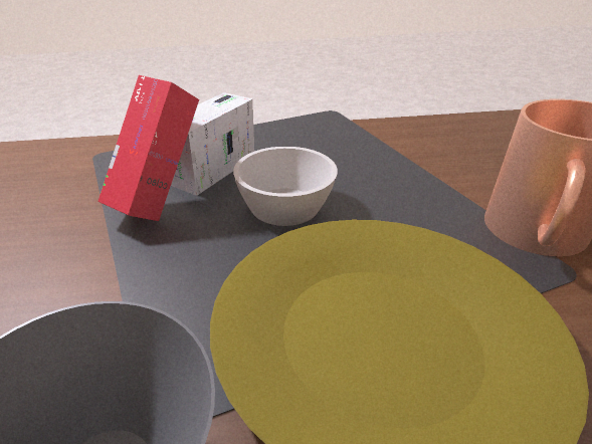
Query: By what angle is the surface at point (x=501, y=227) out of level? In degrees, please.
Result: 90 degrees.
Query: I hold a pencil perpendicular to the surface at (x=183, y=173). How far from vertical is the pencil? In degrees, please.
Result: 90 degrees.
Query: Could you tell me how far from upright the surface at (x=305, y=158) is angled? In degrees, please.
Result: 13 degrees.
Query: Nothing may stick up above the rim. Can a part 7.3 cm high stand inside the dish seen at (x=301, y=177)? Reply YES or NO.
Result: NO.
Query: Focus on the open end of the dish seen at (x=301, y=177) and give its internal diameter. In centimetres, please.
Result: 9.1 cm.
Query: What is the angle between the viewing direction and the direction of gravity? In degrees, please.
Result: 55 degrees.
